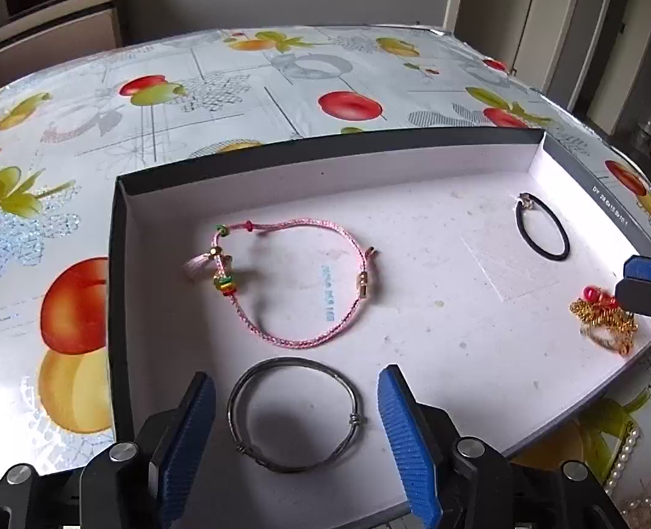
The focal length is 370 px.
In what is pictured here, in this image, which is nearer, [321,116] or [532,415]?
[532,415]

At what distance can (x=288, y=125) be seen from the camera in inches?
10.88

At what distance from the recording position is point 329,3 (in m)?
1.17

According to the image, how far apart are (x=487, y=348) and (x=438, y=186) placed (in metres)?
0.12

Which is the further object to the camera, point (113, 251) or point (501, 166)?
point (501, 166)

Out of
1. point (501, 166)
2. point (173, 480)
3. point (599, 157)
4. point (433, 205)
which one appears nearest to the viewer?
point (173, 480)

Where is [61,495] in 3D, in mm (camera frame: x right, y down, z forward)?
(-58, 51, 55)

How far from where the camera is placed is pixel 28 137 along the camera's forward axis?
0.26 metres

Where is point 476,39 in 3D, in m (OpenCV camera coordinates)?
(0.910, -1.337, 1.796)

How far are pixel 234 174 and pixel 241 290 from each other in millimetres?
61

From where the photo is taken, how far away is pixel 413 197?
0.23 metres

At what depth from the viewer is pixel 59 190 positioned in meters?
0.21

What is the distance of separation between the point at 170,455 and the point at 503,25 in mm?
2540

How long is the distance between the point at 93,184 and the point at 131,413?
18.5cm

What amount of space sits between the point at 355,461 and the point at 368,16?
1.57 meters

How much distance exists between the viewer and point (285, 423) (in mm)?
133

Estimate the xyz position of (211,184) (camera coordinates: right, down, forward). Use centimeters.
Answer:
(-5.8, -4.2, 18.4)

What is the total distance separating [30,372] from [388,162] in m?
0.23

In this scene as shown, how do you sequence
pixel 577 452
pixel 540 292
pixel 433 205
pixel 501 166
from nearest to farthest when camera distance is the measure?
pixel 577 452, pixel 540 292, pixel 433 205, pixel 501 166

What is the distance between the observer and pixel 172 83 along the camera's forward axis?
12.87 inches

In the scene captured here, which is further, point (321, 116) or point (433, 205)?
point (321, 116)

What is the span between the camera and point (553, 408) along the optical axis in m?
0.14

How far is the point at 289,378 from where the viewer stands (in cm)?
14.5
